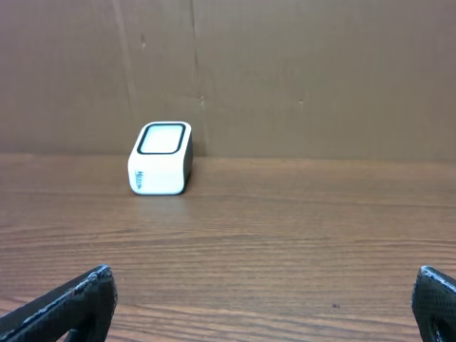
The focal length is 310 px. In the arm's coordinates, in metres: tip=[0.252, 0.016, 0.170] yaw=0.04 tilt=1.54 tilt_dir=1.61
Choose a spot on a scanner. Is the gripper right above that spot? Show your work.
Scanner: pixel (160, 158)
Where the gripper would land: below the picture
Error right in the picture ≈ -0.165 m
Error up in the picture ≈ 0.376 m
Picture right, in the arm's axes = (cos(yaw), sin(yaw)) = (cos(0.04), sin(0.04)) = (0.999, 0.040)
Picture up, in the arm's axes = (-sin(yaw), cos(yaw)) = (-0.040, 0.999)
Move = error right · picture right + error up · picture up = -0.165 · (0.999, 0.040) + 0.376 · (-0.040, 0.999) = (-0.180, 0.369) m
Target = tip + move = (0.252, 0.016) + (-0.180, 0.369) = (0.072, 0.385) m
Length of the move = √((-0.180)² + 0.369²) = 0.411 m
Lined up (within 0.02 m)? 0.411 ≥ 0.02, so no
